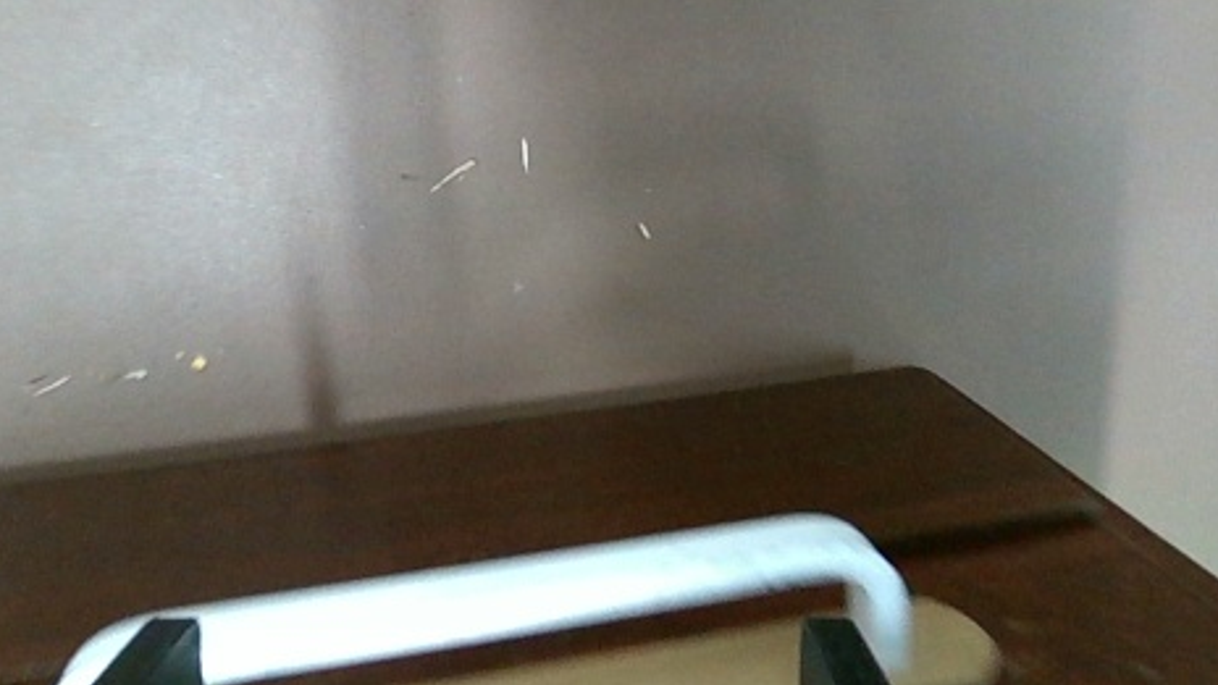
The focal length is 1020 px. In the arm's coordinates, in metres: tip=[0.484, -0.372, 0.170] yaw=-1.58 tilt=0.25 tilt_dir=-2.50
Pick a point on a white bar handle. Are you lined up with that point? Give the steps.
White bar handle: pixel (353, 623)
Where the gripper would land: (450, 298)
Offset right in the picture ≈ -0.026 m
Offset up in the picture ≈ -0.013 m
Picture right, in the arm's axes = (cos(yaw), sin(yaw)) = (cos(-1.58), sin(-1.58)) = (-0.009, -1.000)
Picture up, in the arm's axes = (-sin(yaw), cos(yaw)) = (1.000, -0.009)
Move = offset right × picture right + offset up × picture up = -0.026 × (-0.009, -1.000) + (-0.013) × (1.000, -0.009) = (-0.013, 0.026) m
New position = tip + move = (0.484, -0.372) + (-0.013, 0.026) = (0.471, -0.346) m
Distance to move = √((-0.013)² + 0.026²) = 0.029 m
Lined up (within 0.02 m)? 0.029 ≥ 0.02, so no
